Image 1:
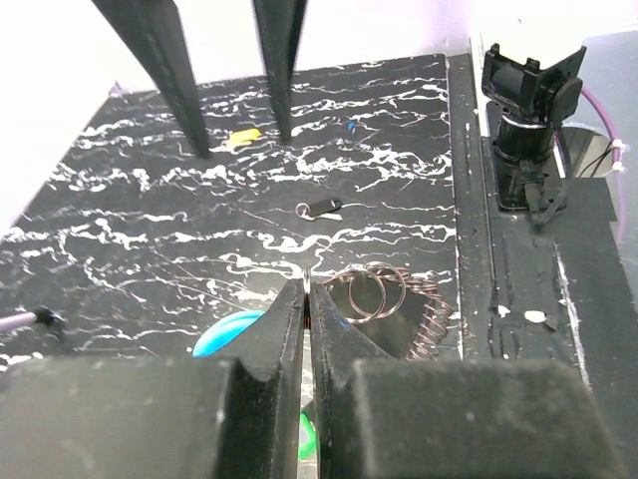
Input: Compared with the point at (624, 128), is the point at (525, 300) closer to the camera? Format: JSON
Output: {"result": true}
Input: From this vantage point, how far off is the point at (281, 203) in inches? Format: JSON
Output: {"result_in": 21.2}
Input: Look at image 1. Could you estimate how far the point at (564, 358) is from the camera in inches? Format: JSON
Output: {"result_in": 13.8}
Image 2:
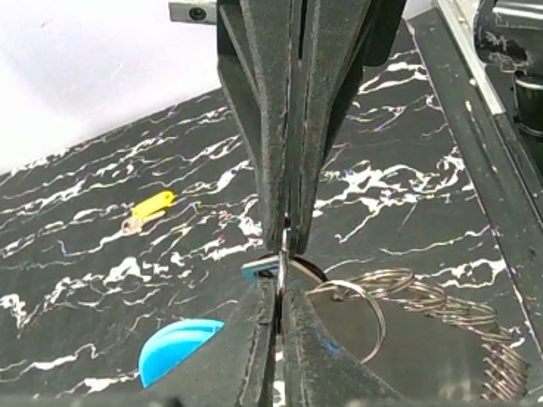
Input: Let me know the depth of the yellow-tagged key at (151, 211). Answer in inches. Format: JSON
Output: {"result_in": 25.1}
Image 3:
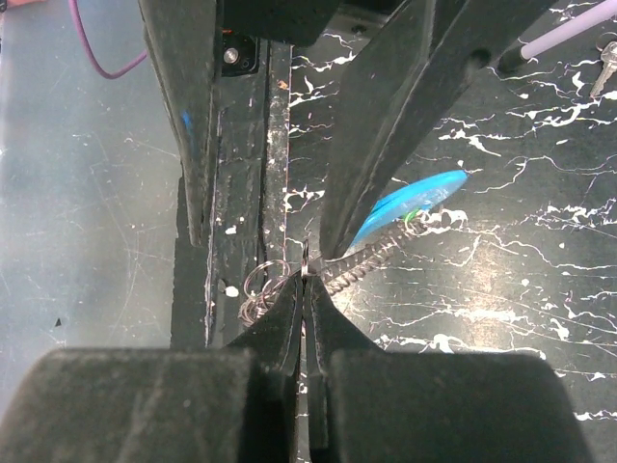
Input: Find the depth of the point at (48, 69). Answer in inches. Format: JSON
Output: {"result_in": 23.7}
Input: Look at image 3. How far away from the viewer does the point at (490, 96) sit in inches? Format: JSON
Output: {"result_in": 15.5}
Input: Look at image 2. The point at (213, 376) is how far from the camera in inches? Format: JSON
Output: {"result_in": 3.3}
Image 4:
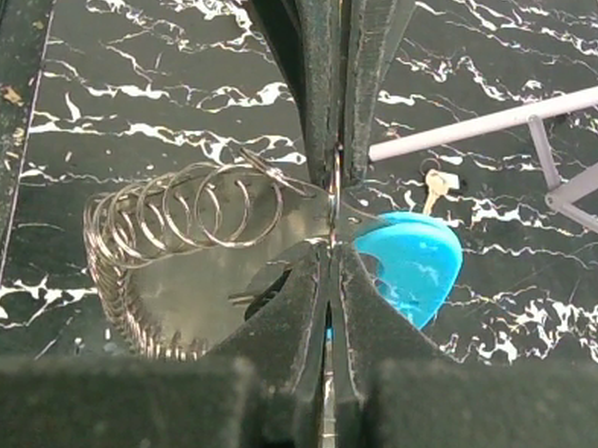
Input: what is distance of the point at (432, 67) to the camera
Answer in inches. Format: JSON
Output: {"result_in": 24.0}
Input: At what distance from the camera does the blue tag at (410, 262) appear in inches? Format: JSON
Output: {"result_in": 7.0}
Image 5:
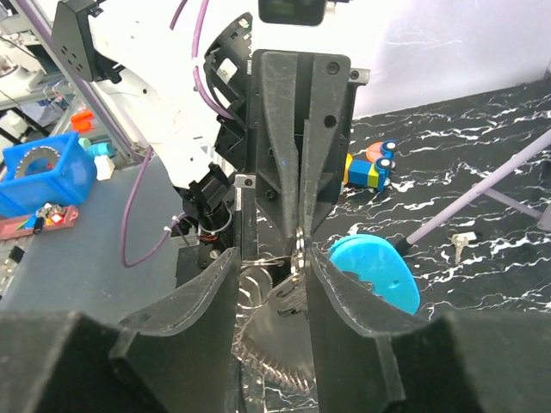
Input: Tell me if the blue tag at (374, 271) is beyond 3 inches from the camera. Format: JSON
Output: {"result": true}
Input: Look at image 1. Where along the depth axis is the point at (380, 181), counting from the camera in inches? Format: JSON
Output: {"result_in": 20.6}
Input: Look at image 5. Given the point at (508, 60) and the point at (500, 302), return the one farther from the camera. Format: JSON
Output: {"result": "point at (508, 60)"}
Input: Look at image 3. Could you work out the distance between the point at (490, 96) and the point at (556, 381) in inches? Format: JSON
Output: {"result_in": 16.9}
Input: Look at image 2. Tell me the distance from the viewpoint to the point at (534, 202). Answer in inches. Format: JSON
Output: {"result_in": 17.9}
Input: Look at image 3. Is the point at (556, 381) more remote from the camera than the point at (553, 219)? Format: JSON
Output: {"result": false}
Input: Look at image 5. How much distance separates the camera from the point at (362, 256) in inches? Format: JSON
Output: {"result_in": 6.8}
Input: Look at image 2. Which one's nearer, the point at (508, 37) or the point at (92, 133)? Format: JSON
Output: {"result": "point at (508, 37)"}
